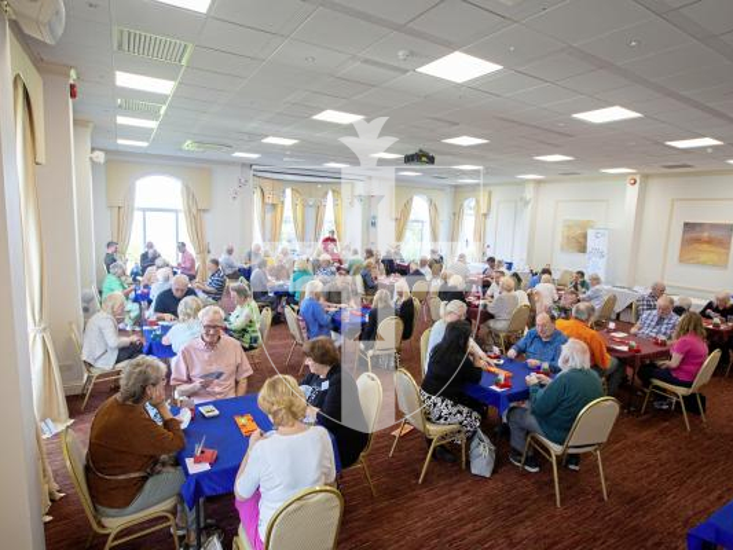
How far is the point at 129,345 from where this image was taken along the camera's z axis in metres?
4.53

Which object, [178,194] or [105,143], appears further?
[178,194]

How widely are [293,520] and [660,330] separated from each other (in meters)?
5.67

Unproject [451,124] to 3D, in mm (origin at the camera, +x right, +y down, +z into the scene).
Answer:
(1215, -2146, 5974)

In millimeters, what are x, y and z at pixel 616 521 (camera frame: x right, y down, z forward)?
(1797, 1772, 3013)

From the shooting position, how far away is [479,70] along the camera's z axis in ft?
12.7

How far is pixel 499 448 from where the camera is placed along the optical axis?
3889 millimetres

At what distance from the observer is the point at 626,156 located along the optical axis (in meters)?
7.88

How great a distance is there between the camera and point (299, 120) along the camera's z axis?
6190 mm

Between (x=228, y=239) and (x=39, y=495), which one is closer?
(x=39, y=495)

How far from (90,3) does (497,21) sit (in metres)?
2.86

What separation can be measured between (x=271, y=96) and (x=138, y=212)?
314 inches

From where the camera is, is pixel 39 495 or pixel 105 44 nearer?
pixel 39 495

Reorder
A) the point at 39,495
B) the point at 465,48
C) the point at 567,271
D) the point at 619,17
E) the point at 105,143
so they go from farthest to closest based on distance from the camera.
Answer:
the point at 567,271, the point at 105,143, the point at 465,48, the point at 619,17, the point at 39,495

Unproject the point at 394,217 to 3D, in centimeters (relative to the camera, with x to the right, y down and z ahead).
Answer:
(24, -49, 361)

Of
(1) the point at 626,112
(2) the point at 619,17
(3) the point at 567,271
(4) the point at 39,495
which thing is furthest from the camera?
(3) the point at 567,271

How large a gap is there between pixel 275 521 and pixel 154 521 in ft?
5.23

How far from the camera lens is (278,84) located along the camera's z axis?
4.57 metres

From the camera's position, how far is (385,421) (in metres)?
4.21

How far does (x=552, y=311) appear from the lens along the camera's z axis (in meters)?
6.15

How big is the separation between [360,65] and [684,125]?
450cm

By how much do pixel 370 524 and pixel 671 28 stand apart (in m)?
3.99

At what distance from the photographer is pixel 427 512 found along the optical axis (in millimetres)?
3032
